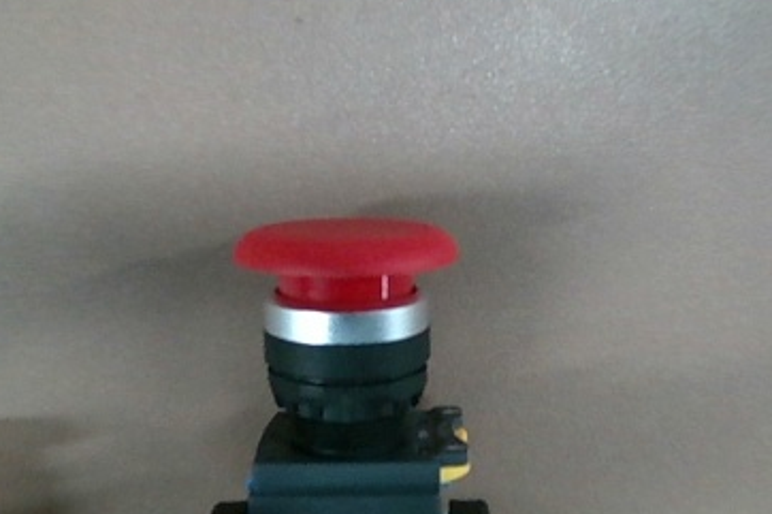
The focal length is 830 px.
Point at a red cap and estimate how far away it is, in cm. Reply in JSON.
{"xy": [359, 263], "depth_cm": 14.1}
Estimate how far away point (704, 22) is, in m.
0.166
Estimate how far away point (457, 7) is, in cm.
16.5
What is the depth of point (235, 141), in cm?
16.9
